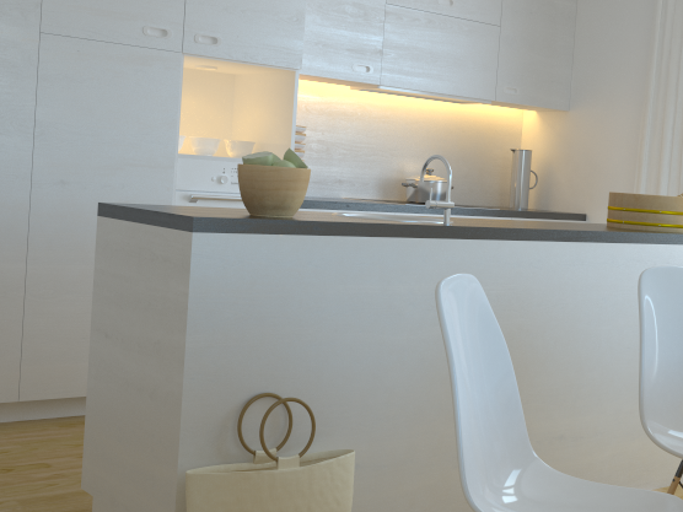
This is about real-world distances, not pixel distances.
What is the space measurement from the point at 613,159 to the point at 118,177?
9.40 ft

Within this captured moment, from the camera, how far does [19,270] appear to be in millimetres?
4396

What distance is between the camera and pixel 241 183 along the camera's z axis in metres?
3.06

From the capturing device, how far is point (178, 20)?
4661mm

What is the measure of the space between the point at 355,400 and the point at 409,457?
0.28 meters

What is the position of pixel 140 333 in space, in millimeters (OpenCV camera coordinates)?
(-540, 208, 3027)

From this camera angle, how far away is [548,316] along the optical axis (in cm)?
355

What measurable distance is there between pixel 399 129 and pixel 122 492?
3440 millimetres

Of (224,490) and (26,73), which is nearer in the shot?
(224,490)

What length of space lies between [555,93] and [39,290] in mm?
3222

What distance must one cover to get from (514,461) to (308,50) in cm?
337

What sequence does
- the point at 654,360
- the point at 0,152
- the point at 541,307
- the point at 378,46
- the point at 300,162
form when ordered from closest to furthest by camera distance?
the point at 654,360 < the point at 300,162 < the point at 541,307 < the point at 0,152 < the point at 378,46

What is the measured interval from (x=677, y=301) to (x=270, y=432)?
1147 millimetres

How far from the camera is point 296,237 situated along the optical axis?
2.97 meters

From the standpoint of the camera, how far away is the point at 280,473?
2.84 metres

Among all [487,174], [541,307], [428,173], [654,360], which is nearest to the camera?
[654,360]

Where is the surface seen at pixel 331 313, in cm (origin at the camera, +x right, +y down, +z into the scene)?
(-3, 16, 306)

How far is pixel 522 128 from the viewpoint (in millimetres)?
6657

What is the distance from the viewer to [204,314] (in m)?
2.83

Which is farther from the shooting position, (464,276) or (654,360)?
(654,360)

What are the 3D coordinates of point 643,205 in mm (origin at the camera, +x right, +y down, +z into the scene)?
(1154, -192, 4073)

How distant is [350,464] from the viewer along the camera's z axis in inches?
118

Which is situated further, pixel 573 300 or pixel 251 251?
pixel 573 300
